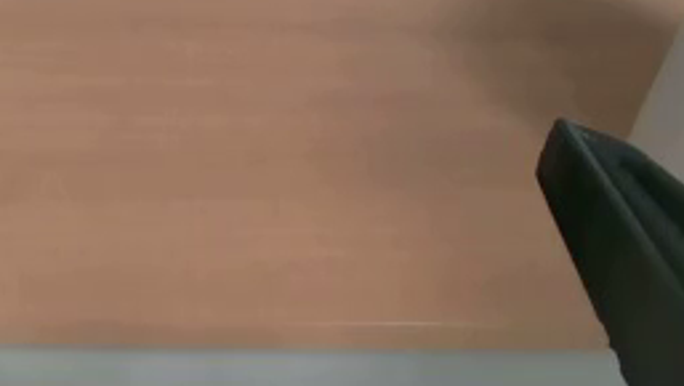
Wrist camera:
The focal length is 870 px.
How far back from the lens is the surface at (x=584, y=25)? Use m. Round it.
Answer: 0.64
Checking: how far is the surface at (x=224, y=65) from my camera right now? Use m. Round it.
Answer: 0.55
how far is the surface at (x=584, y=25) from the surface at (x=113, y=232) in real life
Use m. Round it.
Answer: 0.37
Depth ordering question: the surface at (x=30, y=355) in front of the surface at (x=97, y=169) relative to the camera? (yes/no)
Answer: Yes
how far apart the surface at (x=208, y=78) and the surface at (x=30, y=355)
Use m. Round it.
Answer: 0.22
